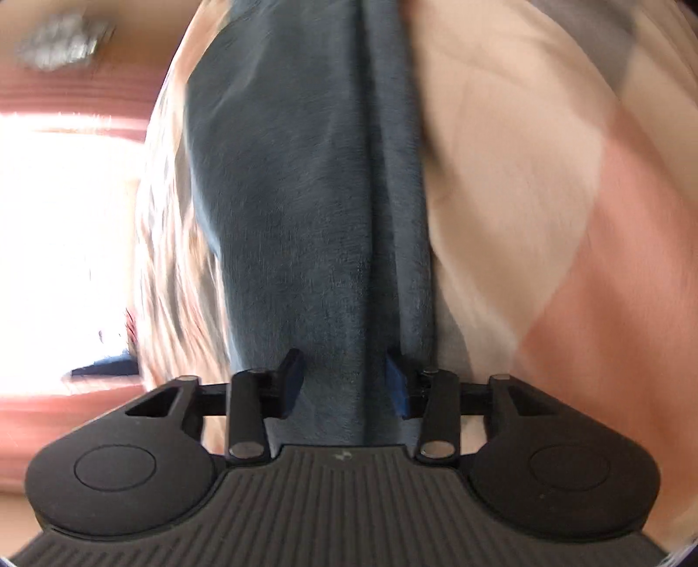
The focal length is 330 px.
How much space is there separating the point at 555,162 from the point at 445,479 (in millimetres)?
85

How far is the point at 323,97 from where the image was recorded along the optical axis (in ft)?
0.474

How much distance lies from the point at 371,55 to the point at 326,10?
0.057 metres

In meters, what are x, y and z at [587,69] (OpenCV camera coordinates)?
(0.069, -0.063, 0.060)

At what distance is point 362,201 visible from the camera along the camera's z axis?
0.134 m

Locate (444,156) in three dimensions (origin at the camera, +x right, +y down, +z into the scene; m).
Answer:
(0.035, -0.047, 0.109)

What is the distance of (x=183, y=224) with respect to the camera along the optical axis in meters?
0.445

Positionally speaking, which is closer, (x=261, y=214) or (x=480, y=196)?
(x=480, y=196)

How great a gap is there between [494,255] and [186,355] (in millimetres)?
511

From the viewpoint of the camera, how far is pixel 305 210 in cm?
14.5

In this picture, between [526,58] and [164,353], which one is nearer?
[526,58]

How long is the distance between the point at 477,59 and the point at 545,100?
0.033 metres

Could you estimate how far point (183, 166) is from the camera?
45.0cm

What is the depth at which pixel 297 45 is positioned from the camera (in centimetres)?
15.8

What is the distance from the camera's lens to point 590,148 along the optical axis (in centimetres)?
6.6

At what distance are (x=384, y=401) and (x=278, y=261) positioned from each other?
0.079 metres

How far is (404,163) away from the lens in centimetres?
12.3

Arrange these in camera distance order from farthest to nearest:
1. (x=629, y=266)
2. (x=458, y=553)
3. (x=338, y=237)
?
(x=338, y=237), (x=629, y=266), (x=458, y=553)

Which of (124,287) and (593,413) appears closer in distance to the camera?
(593,413)

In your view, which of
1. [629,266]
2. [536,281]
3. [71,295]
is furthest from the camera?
[71,295]

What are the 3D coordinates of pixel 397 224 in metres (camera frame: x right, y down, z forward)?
(0.019, -0.025, 0.127)

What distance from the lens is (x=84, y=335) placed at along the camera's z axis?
76.73 inches

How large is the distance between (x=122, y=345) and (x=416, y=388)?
2.451 m
